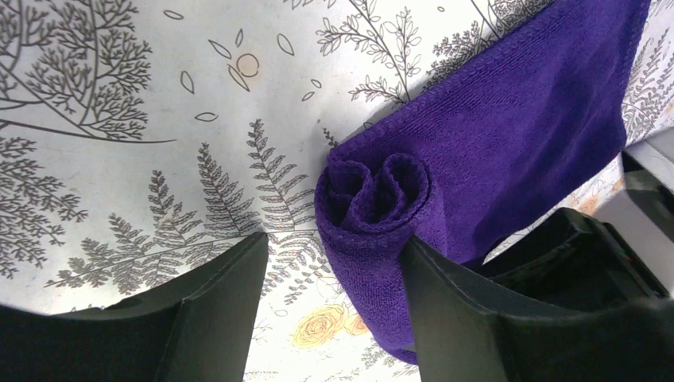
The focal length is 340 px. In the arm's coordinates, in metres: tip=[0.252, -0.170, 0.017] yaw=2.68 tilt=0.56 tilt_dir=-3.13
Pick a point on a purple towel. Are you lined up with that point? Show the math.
Purple towel: at (464, 165)
Where the gripper would land: (332, 239)
Gap right in the picture ≈ 0.080 m
Gap up in the picture ≈ 0.012 m
Picture right, in the arm's axes = (cos(yaw), sin(yaw)) = (cos(2.68), sin(2.68)) = (-0.895, 0.445)
Picture up, in the arm's axes = (-sin(yaw), cos(yaw)) = (-0.445, -0.895)
Move = gap right · picture right + gap up · picture up = 0.080 · (-0.895, 0.445) + 0.012 · (-0.445, -0.895) = (-0.077, 0.025) m
Target = tip + move = (0.252, -0.170) + (-0.077, 0.025) = (0.175, -0.145) m
Length of the move = √((-0.077)² + 0.025²) = 0.081 m
Lined up (within 0.02 m)? 0.081 ≥ 0.02, so no
